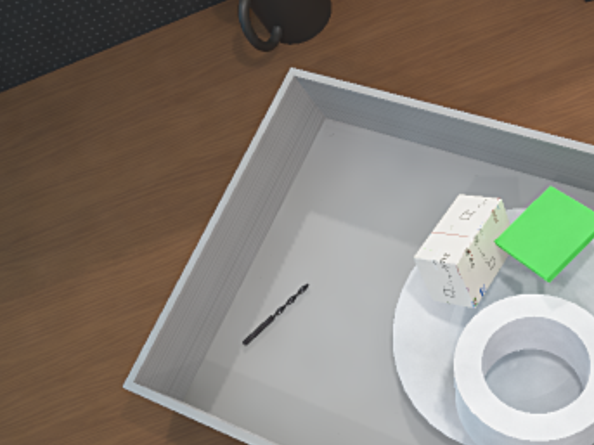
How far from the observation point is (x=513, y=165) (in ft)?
2.34

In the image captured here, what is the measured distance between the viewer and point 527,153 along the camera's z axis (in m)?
0.68

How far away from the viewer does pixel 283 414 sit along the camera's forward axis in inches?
28.39

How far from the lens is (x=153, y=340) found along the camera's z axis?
2.343 feet

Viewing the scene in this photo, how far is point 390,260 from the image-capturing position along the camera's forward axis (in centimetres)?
73.7

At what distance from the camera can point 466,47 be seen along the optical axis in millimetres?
797

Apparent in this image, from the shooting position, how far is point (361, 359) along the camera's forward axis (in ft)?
2.34

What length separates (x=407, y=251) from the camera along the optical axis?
73.4cm
